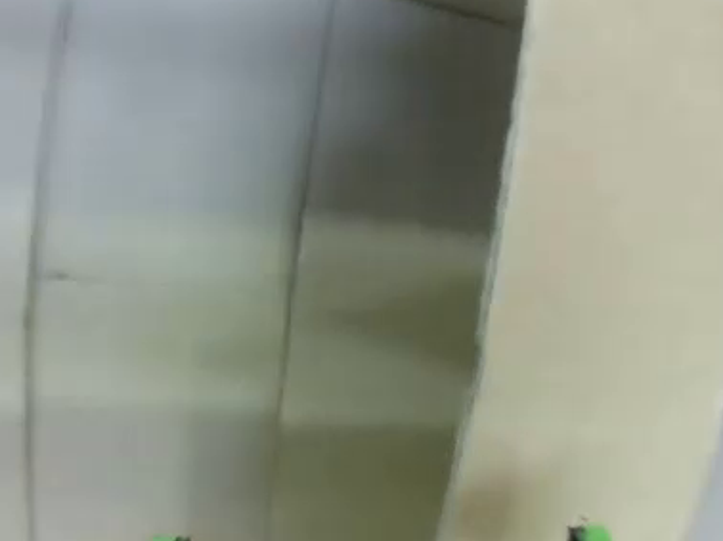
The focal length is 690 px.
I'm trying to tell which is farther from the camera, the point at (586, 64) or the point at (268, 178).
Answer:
the point at (268, 178)
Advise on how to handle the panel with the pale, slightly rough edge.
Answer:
Approach its edge slowly and avoid scraping or knocking it.
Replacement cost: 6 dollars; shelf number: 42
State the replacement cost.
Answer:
6 dollars
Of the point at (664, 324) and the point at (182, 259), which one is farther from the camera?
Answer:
the point at (182, 259)
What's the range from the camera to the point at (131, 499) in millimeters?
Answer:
264 millimeters
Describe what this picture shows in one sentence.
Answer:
A blurry close-up shows a smooth greyish surface with dark seams running down it, next to a plain beige panel, with small bits of green at the bottom edge.
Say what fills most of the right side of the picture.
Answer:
A plain beige panel
